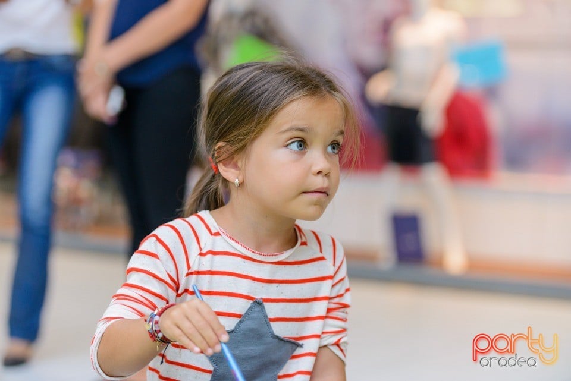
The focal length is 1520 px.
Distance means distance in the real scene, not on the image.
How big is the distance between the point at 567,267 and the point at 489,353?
5.21m

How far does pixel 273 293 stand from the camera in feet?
7.66

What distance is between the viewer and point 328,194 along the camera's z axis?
2.26 meters

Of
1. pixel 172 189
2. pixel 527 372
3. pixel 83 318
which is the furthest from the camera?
pixel 83 318

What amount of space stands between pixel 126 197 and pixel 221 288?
6.03 ft

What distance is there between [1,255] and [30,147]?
14.3 feet

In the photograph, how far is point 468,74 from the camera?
858 centimetres

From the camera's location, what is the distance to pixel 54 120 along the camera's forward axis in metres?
4.29

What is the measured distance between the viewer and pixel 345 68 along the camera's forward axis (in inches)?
359

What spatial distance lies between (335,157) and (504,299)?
463 cm

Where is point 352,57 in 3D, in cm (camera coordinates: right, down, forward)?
(40, -80, 912)

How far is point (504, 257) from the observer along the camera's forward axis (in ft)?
28.5

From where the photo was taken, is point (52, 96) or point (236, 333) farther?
point (52, 96)

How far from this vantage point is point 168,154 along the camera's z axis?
3.72 metres

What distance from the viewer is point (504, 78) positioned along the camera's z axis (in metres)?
8.58

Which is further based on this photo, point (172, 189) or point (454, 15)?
point (454, 15)

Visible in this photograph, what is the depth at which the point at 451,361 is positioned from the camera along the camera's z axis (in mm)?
4547

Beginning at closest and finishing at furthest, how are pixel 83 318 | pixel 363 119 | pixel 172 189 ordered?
pixel 172 189 → pixel 83 318 → pixel 363 119

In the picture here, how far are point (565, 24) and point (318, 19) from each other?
1.67 metres

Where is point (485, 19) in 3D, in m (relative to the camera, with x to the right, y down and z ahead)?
(1.14, -0.97, 8.63)

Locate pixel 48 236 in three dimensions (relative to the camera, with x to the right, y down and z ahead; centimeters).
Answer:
(-68, 13, 438)

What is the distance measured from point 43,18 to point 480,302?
119 inches

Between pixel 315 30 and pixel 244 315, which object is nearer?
pixel 244 315
